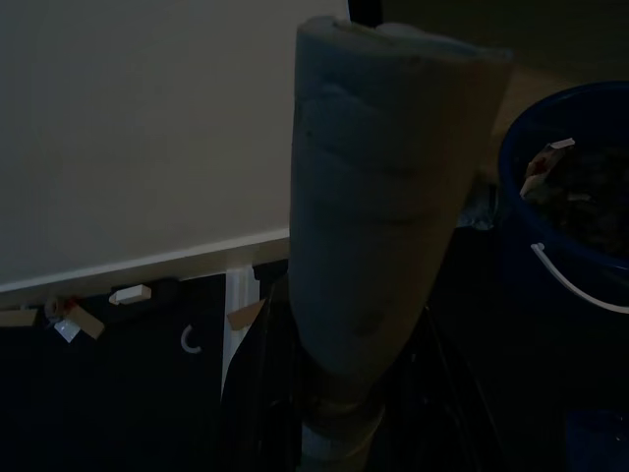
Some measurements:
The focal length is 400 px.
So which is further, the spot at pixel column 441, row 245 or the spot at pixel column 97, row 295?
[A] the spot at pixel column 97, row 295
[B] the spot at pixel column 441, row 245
A
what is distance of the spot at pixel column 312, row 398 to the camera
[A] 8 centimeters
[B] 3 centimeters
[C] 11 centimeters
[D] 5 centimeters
A
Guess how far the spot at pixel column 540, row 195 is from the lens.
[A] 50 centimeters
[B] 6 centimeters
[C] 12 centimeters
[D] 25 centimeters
A
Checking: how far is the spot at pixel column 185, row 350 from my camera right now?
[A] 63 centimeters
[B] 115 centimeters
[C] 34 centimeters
A
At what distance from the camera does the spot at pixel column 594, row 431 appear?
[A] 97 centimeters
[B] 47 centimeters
B
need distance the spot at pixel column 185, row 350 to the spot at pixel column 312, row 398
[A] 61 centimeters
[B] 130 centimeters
A
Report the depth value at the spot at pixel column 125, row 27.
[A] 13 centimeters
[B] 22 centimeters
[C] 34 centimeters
C
